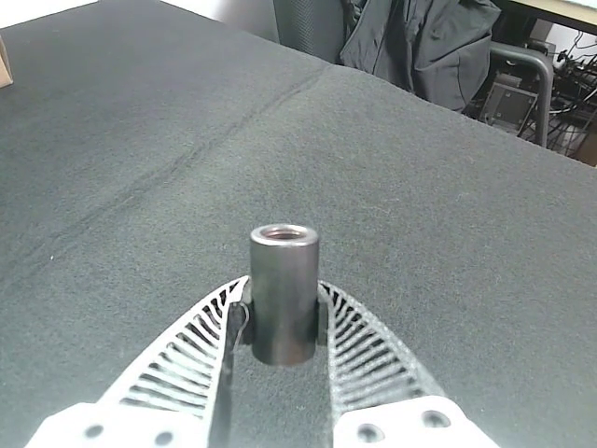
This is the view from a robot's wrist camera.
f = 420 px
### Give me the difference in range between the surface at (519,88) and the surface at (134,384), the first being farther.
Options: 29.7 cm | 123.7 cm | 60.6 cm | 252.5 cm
123.7 cm

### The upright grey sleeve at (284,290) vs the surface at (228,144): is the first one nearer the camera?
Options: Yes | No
Yes

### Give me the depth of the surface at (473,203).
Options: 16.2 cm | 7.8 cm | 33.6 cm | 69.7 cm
33.6 cm

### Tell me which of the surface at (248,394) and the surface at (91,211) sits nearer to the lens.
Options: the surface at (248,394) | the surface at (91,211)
the surface at (248,394)

